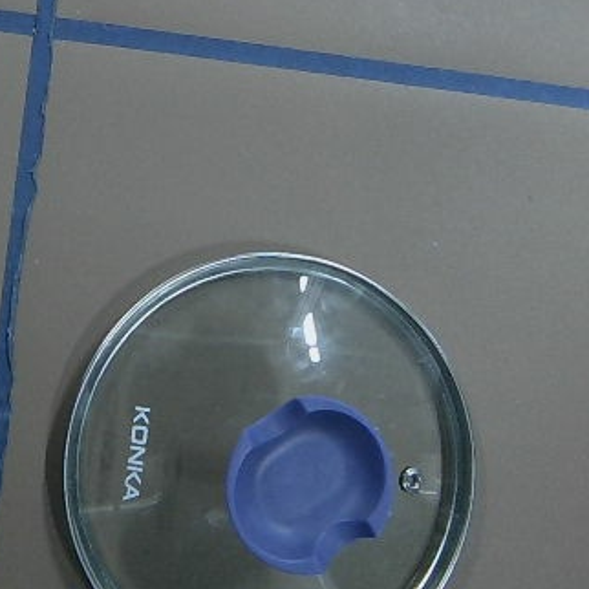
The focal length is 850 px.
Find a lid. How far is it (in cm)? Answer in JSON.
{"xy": [271, 438], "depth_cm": 31.1}
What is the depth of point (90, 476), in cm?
34.2
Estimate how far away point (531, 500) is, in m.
0.373
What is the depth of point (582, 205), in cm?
39.8
